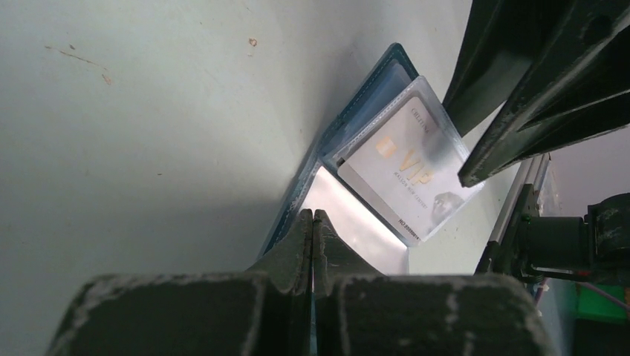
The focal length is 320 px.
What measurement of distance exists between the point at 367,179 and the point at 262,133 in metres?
0.060

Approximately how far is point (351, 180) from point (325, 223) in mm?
48

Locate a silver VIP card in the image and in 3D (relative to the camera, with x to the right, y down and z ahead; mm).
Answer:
(407, 180), at (50, 1, 174)

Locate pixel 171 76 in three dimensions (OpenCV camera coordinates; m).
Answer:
(-0.054, -0.038, 0.118)

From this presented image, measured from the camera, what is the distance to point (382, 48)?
224 mm

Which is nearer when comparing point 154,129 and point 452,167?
point 154,129

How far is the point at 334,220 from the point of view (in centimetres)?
16.8

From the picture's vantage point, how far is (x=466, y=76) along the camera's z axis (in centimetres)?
15.7

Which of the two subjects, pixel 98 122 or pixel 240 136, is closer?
pixel 98 122

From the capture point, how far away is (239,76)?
13.9 centimetres

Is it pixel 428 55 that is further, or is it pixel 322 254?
pixel 428 55

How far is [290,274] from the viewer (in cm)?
7.5

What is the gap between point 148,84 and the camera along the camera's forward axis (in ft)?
0.367

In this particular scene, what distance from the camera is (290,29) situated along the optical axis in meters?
0.164

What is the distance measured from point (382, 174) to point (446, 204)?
5.2 centimetres

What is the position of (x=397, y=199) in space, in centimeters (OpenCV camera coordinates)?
(4.5, 1.1, 17.8)

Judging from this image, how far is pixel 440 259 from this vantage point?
0.850ft
